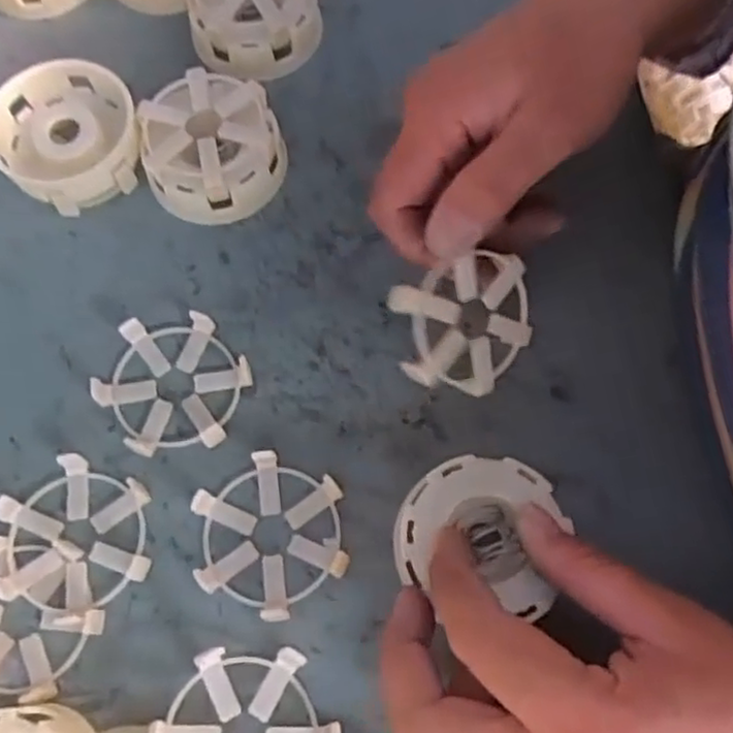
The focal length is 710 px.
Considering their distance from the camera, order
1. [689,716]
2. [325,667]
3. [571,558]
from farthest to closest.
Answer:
[325,667] > [571,558] > [689,716]

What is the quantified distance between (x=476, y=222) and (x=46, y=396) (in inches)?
7.77

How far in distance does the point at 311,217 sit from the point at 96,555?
0.581ft

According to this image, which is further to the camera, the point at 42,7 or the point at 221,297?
the point at 42,7

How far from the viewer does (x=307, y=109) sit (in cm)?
35.3

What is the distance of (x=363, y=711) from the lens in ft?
0.868

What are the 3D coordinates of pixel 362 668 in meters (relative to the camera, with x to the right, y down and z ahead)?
(-0.001, 0.116, 0.270)

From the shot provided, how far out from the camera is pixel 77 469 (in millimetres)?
291

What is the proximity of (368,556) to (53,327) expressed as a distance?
17.5 cm

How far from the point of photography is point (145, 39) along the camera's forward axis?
380 mm

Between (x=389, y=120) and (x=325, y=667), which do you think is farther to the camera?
(x=389, y=120)

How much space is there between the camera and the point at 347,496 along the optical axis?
29.2cm

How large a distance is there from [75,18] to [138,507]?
0.269 m

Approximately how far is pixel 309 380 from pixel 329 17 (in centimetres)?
20.5

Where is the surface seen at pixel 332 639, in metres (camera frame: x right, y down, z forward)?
(-0.013, 0.106, 0.273)

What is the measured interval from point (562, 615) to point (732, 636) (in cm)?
5.9

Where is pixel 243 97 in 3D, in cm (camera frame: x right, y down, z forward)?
(-5.7, -12.4, 32.6)

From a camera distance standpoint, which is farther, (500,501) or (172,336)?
(172,336)

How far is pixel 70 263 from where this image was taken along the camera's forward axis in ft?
1.073

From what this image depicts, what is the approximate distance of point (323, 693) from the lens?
0.872 feet

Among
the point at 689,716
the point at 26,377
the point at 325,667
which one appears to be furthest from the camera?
the point at 26,377

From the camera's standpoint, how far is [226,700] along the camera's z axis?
0.253 meters

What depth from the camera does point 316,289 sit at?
0.325m
